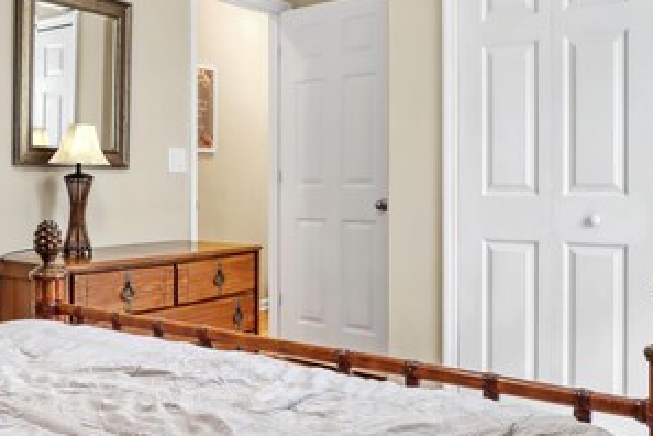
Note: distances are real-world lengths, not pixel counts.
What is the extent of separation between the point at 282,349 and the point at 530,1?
6.84 ft

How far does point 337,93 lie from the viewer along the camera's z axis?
4273 millimetres

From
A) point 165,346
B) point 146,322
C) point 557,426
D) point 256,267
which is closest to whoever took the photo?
point 557,426

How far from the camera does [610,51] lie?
3052mm

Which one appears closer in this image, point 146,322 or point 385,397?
point 385,397

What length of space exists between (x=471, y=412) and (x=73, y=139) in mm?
2245

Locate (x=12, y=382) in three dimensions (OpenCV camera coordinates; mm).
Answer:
(-571, 298, 1340)

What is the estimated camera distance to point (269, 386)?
137 centimetres

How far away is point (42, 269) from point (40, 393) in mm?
834

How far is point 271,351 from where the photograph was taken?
179 cm

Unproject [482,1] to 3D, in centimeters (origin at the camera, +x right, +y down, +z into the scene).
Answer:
(65, -93, 332)

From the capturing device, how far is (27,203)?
10.0 feet

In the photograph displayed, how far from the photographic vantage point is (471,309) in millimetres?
3397

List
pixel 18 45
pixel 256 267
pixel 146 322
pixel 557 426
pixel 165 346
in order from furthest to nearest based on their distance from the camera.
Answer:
pixel 256 267, pixel 18 45, pixel 146 322, pixel 165 346, pixel 557 426

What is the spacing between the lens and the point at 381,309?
4.16 m

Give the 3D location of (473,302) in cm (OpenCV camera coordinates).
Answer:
(61, 35, 339)

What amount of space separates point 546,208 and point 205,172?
2.89 m

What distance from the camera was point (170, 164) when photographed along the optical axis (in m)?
3.80

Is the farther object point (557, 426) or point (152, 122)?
point (152, 122)

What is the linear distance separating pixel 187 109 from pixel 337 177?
936 millimetres

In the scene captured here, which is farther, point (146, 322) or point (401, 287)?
point (401, 287)

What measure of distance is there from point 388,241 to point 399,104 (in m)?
0.69

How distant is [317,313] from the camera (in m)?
4.37
